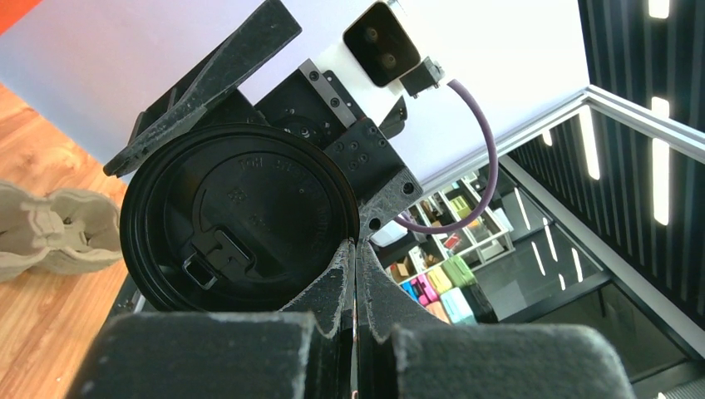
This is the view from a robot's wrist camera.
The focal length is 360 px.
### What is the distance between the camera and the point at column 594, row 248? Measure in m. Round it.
around 3.8 meters

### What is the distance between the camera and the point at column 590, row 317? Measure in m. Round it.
around 3.8 meters

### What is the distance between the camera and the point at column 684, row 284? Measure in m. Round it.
around 3.1 meters

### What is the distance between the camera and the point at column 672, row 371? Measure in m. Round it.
around 3.0 meters

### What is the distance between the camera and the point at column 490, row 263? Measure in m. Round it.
around 4.3 meters

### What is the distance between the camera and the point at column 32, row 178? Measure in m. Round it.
around 0.5 meters

